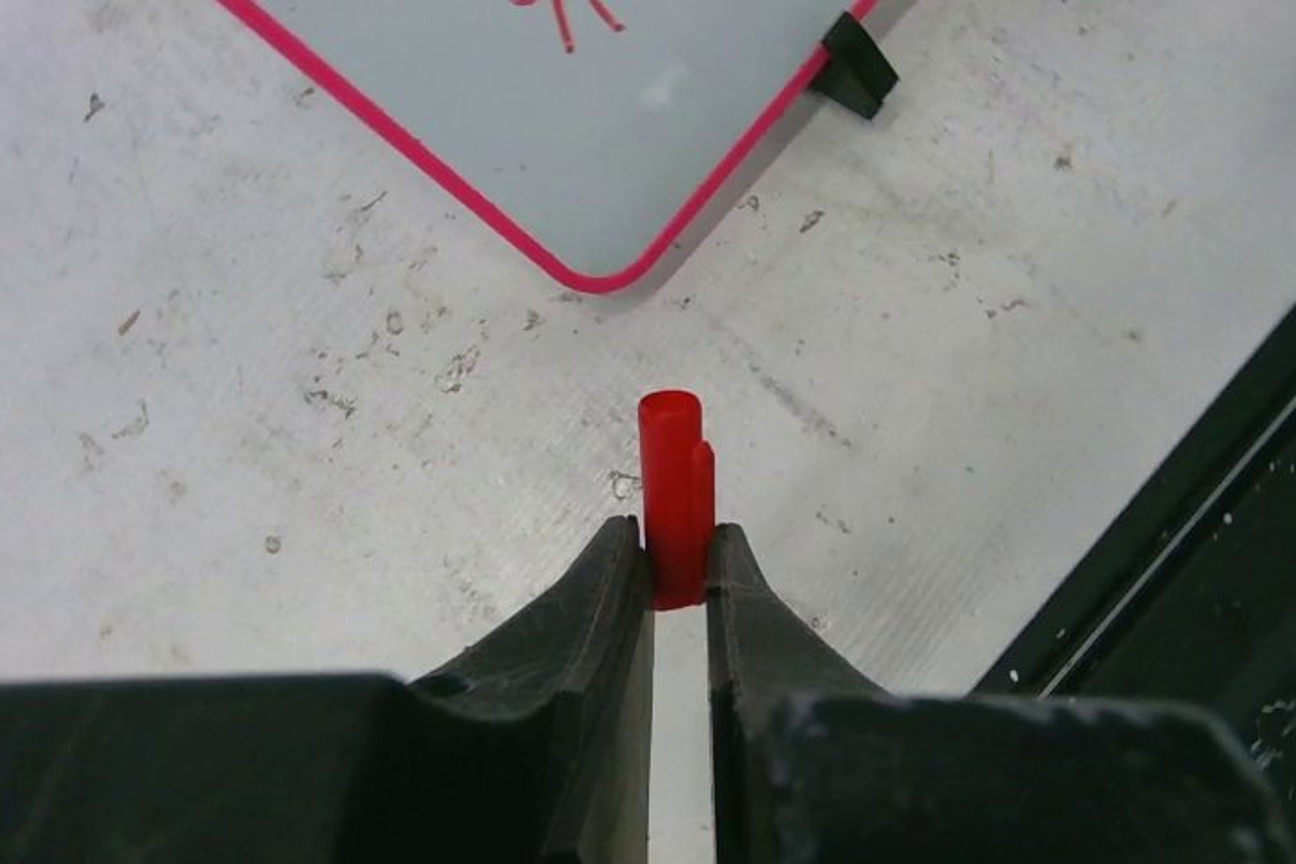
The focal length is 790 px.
Can you estimate how wide the red cap actually is?
Answer:
12mm.
What depth does the camera see the red cap at?
(A) 242mm
(B) 132mm
Answer:
B
